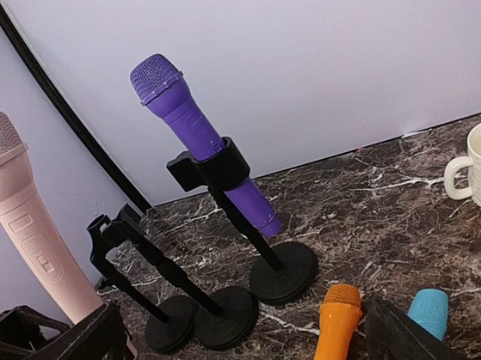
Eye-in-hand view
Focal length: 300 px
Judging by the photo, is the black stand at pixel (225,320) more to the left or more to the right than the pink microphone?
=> Right.
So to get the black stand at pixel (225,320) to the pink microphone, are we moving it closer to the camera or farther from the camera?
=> Closer.
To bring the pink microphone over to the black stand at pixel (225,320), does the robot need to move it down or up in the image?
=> Down.
